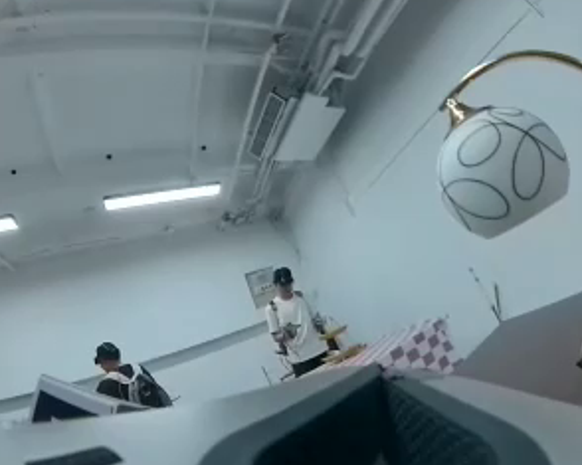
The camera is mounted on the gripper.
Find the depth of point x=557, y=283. That's 1.35 m.
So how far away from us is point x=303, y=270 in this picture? Looks like 4.79 m.
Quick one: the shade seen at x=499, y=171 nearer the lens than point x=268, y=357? Yes
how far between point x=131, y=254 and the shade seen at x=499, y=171 Around 4.41 m, point to point.
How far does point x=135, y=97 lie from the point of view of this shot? About 2.59 m.
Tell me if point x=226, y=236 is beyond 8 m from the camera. No
